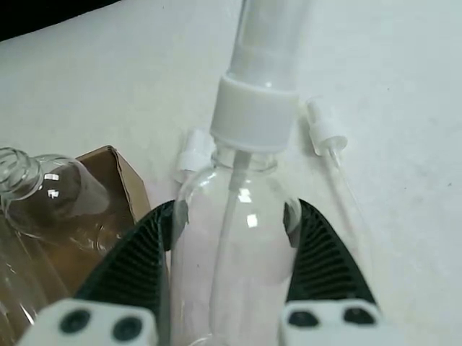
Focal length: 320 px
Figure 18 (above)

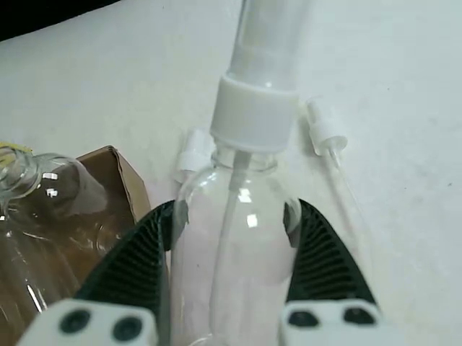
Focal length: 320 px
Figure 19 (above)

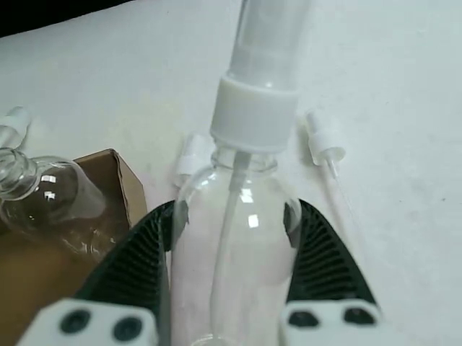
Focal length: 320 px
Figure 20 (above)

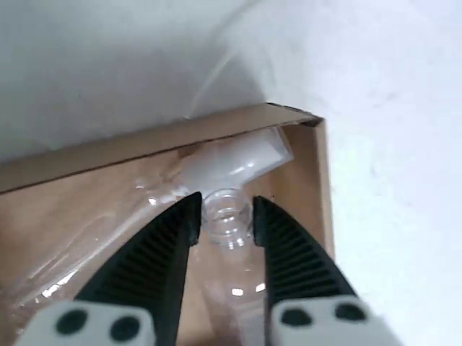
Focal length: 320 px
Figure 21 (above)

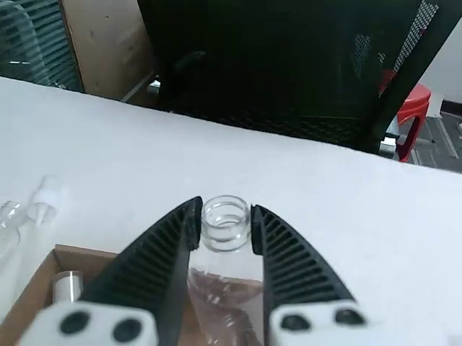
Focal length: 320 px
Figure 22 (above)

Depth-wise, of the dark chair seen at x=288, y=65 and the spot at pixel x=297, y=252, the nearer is the spot at pixel x=297, y=252.
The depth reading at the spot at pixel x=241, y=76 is 495 millimetres.
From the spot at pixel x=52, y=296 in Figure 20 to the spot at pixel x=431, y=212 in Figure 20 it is 264 millimetres.
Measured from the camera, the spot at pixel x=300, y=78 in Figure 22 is 465 millimetres away.
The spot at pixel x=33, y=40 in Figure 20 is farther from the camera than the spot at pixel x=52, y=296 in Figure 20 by 157 millimetres.
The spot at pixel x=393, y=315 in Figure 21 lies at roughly 254 millimetres from the camera.
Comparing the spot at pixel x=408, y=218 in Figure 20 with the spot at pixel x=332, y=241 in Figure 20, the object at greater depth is the spot at pixel x=408, y=218 in Figure 20.
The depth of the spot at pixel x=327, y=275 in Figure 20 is 93 millimetres.
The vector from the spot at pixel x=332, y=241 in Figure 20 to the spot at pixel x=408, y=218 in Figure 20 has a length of 143 millimetres.
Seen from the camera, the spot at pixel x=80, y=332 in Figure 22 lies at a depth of 71 millimetres.
